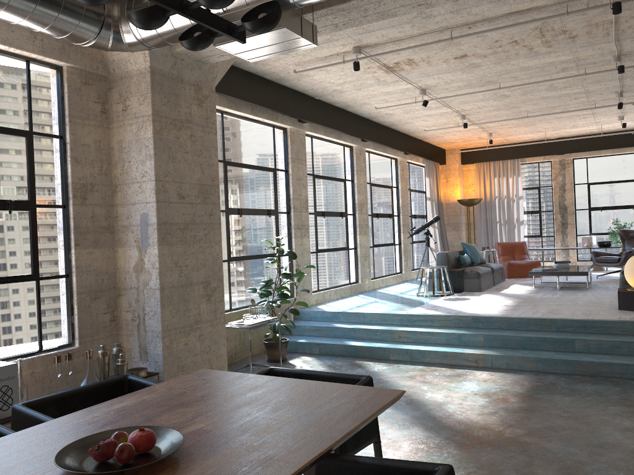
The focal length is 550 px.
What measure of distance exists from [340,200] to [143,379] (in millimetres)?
6777

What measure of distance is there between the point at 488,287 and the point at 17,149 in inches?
306

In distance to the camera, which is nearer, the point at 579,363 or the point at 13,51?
the point at 13,51

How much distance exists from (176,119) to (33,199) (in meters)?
1.48

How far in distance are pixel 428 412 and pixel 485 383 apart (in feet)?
3.56

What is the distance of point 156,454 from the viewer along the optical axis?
77.8 inches

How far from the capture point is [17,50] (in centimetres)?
450

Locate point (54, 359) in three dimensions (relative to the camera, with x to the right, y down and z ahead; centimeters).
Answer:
(-208, 97, 435)

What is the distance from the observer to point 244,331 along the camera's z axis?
23.1ft

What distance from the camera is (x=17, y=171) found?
457 cm

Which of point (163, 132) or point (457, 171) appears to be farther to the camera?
point (457, 171)

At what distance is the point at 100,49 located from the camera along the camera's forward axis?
4682 mm

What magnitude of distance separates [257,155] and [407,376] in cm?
361

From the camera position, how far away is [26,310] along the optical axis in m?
4.60

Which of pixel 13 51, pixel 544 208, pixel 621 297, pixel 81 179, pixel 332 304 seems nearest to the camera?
pixel 13 51

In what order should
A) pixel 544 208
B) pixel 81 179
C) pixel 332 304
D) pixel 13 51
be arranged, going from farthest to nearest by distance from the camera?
pixel 544 208
pixel 332 304
pixel 81 179
pixel 13 51

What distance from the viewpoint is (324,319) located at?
25.6 ft

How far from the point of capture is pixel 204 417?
2389 mm

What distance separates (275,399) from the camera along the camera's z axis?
8.52 ft

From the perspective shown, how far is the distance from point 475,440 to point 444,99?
6.27 m

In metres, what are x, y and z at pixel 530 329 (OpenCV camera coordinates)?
(2.50, 1.08, 6.43)

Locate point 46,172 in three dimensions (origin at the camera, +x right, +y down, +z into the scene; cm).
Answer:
(-236, -57, 480)

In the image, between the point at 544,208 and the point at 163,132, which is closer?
the point at 163,132
